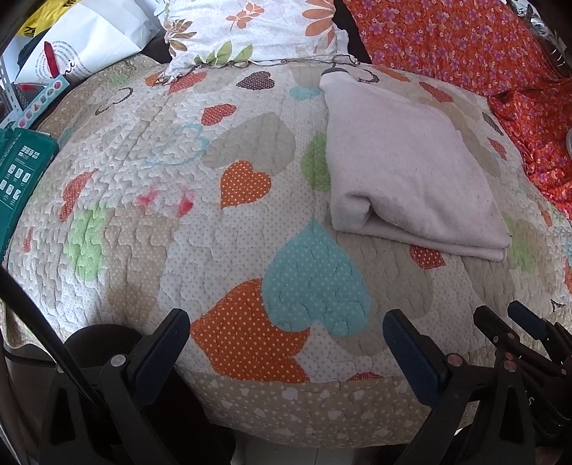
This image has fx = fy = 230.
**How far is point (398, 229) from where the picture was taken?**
It's 18.3 centimetres away.

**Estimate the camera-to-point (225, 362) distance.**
Depth: 16.1 centimetres.

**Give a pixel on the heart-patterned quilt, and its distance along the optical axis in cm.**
(186, 172), 24.6 centimetres

